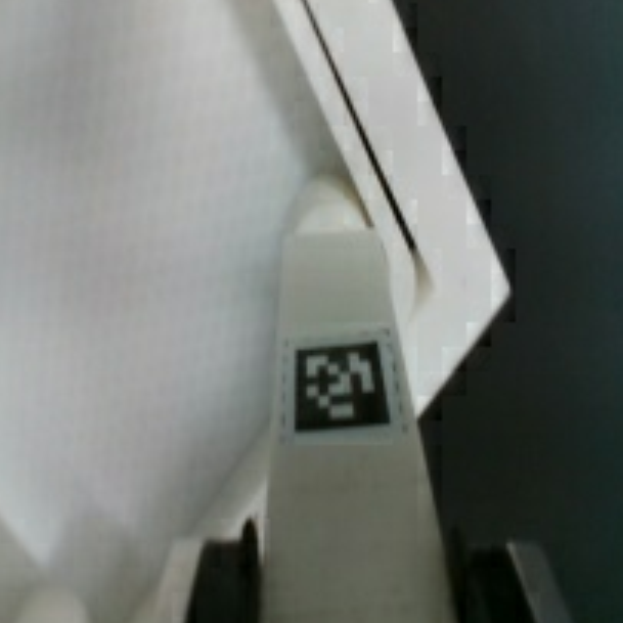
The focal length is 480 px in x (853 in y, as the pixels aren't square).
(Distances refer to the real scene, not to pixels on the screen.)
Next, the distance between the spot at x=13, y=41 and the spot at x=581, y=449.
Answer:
25.5 cm
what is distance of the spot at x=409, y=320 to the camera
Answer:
17.9 cm
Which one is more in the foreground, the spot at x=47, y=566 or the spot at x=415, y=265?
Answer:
the spot at x=415, y=265
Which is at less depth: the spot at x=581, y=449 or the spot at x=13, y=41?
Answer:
the spot at x=13, y=41
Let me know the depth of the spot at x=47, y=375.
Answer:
20.6 cm
